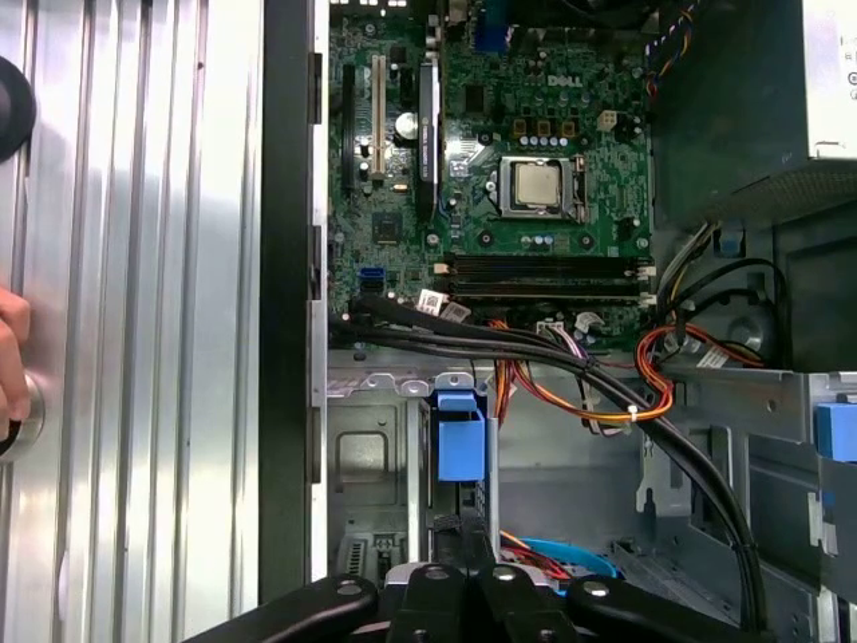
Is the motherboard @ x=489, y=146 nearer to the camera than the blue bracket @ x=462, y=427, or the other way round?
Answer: blue bracket
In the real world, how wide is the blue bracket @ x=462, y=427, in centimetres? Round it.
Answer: 2
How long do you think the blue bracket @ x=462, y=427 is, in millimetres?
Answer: 40
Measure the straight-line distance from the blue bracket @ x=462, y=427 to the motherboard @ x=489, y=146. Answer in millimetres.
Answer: 236
